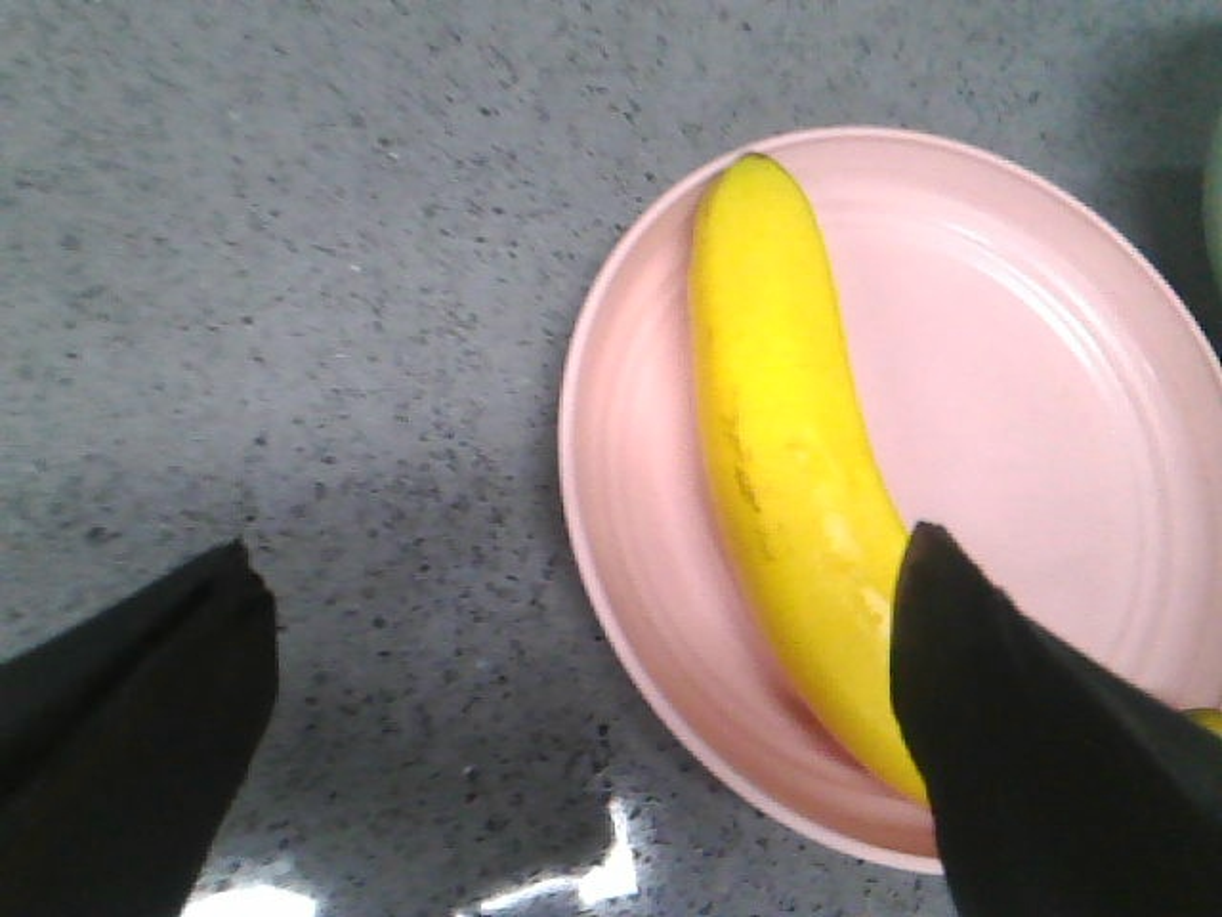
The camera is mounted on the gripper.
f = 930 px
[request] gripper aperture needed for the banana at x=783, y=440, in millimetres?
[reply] Something like 40mm.
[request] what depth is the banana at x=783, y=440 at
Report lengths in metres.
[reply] 0.217m or so.
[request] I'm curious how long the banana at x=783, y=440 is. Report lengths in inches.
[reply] Around 5.9in long.
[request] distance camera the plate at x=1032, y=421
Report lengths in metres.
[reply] About 0.276m.
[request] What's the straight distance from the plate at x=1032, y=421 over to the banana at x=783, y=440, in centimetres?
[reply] roughly 10.2cm
